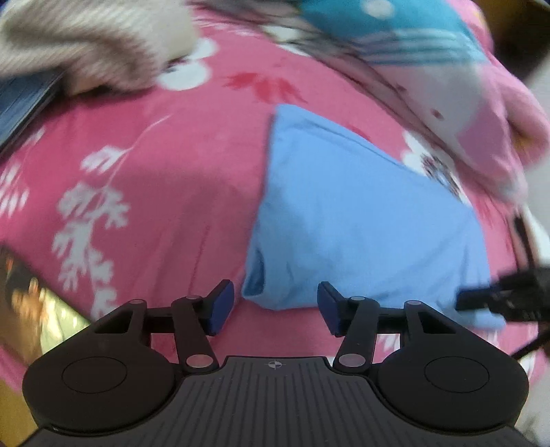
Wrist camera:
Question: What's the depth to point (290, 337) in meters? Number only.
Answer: 0.188

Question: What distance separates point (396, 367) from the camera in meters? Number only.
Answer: 0.054

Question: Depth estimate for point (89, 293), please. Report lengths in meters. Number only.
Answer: 0.142

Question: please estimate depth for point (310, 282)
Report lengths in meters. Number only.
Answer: 0.214

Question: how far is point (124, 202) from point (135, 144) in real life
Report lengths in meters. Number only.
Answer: 0.066

